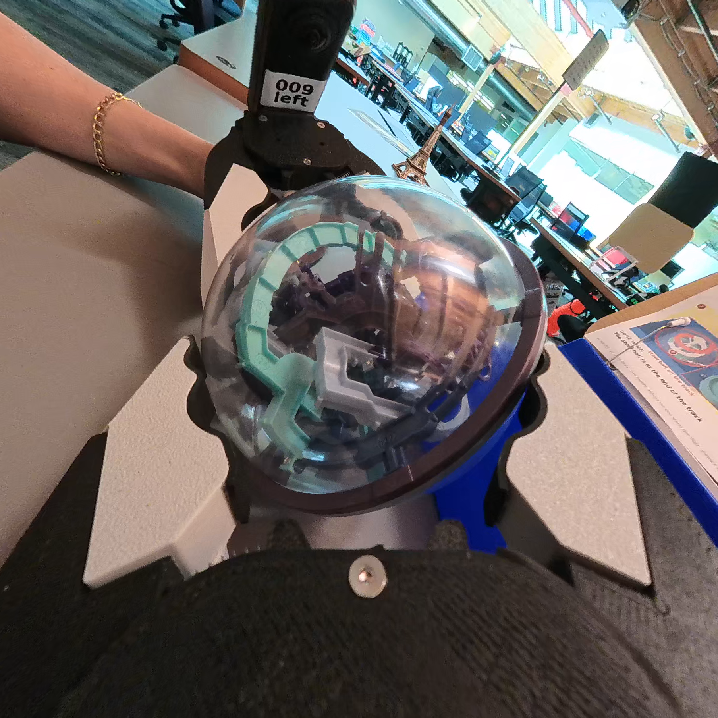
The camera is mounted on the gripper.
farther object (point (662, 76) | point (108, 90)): point (662, 76)
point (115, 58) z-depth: 211.5 centimetres
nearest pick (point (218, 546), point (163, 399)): point (218, 546)
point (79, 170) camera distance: 25.1 centimetres
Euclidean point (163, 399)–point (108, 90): 30.9 centimetres
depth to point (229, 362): 11.9 centimetres
